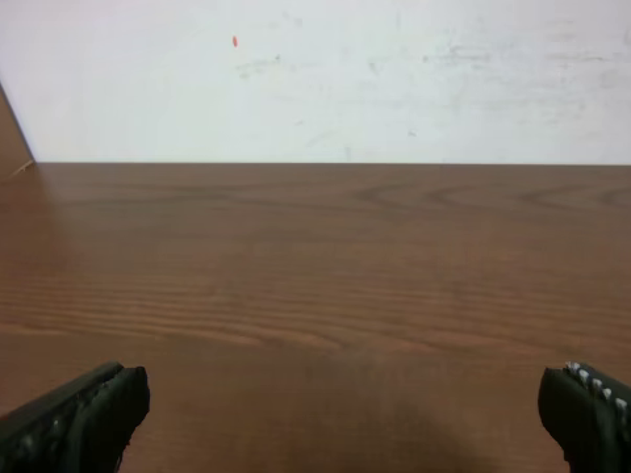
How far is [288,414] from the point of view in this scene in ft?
0.920

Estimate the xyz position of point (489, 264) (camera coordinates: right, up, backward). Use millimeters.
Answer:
(166, -27, -396)

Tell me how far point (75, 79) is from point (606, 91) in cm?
71.3

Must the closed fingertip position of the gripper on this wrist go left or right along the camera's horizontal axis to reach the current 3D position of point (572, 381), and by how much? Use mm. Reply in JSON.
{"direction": "right", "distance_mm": 48}

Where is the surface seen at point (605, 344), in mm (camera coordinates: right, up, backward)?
(218, -82, -303)

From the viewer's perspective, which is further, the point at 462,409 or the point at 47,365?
the point at 47,365

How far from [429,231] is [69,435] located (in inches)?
16.22

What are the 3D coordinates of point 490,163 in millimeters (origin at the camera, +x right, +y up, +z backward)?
(247, 103, -585)

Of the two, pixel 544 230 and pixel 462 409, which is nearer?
pixel 462 409

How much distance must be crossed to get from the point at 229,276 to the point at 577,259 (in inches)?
13.17

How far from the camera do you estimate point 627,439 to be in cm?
6.9

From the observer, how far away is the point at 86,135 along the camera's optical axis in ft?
2.174

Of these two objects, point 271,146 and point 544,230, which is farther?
point 271,146

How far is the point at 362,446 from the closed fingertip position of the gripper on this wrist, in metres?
0.188

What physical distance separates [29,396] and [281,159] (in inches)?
16.50

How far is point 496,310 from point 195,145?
48.2cm

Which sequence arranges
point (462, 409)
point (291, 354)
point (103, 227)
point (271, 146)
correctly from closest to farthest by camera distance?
point (462, 409) < point (291, 354) < point (103, 227) < point (271, 146)

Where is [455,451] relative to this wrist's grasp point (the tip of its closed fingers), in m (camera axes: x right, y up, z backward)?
(0.077, -0.095, -0.153)

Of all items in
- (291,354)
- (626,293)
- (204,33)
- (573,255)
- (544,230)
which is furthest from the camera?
(204,33)

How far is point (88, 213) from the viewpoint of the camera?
54.2cm

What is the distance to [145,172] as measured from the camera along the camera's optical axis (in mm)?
639

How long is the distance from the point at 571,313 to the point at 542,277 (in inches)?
1.85

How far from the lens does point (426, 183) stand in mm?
551

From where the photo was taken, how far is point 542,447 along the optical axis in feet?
0.801

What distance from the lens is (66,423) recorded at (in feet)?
0.251

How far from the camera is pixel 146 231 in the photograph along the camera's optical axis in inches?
19.46

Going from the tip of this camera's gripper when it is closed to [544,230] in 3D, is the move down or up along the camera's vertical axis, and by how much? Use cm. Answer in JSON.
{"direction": "up", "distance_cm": 4.0}
